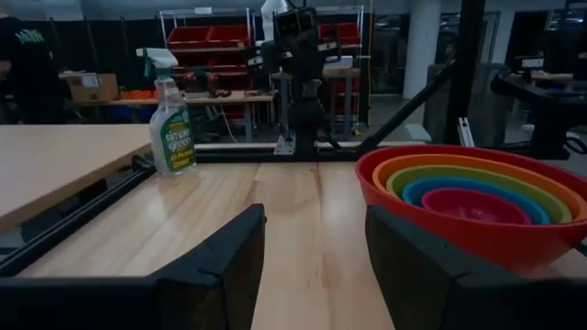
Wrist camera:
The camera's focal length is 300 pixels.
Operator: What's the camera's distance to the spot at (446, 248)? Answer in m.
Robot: The distance between the lens and the spot at (446, 248) is 0.07 m.
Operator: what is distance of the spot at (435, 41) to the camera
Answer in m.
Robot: The spot at (435, 41) is at a depth of 4.93 m.
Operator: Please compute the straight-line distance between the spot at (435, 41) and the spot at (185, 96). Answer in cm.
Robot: The 3D distance between the spot at (435, 41) and the spot at (185, 96) comes to 421 cm.
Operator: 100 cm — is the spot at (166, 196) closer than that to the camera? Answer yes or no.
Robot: Yes
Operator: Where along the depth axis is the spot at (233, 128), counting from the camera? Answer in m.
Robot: The depth of the spot at (233, 128) is 4.03 m.
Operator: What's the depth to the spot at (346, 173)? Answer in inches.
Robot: The spot at (346, 173) has a depth from the camera of 27 in.
